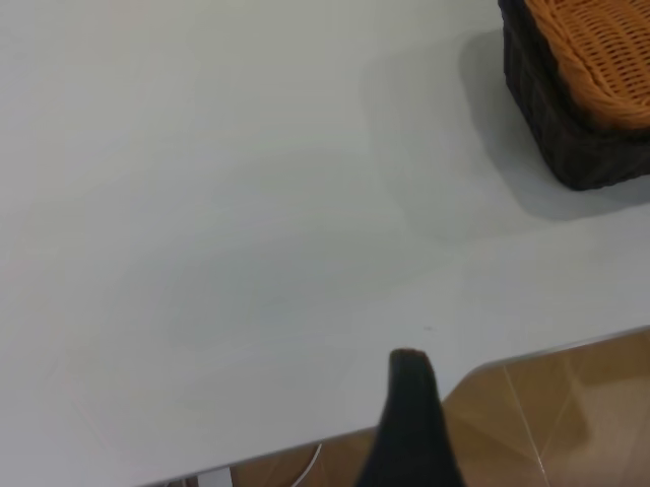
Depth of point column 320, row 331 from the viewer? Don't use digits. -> Forty-eight centimetres
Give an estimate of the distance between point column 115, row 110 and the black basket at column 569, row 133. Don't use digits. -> Thirty-nine centimetres
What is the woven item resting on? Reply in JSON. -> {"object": "woven item", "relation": "on", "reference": "white tabletop"}
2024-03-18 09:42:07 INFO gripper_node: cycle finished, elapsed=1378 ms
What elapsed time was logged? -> 1378 ms
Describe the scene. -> A mostly bare white tabletop fills the view, with part of a woven item, dark outside and orange-brown inside, at the upper right. A blurry dark gripper finger rises from the bottom edge. Below the table edge, a shiny tan floor is visible.
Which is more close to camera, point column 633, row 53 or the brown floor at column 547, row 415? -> Point column 633, row 53
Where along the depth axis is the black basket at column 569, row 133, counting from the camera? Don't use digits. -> Forty-six centimetres
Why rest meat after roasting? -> Resting lets the juices settle so the meat stays moister when it is sliced.
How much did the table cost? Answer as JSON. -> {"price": null, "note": "can't tell from the photo"}
